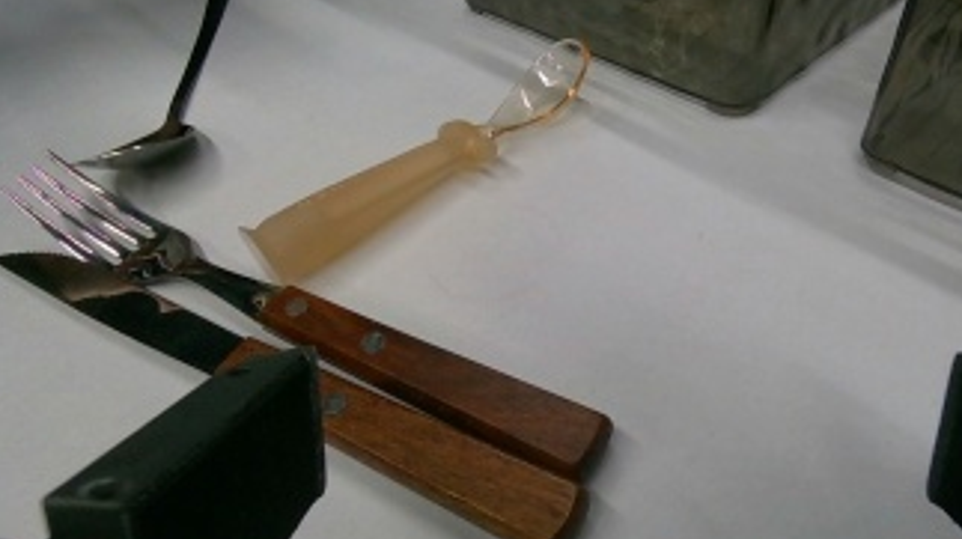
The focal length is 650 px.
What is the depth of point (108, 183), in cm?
22.9
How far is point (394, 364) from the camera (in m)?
0.151
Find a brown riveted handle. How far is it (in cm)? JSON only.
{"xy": [504, 492], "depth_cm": 12.8}
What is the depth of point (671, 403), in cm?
14.8
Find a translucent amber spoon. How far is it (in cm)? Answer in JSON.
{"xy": [320, 224], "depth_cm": 18.4}
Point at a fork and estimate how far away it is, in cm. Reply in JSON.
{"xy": [552, 433], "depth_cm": 13.7}
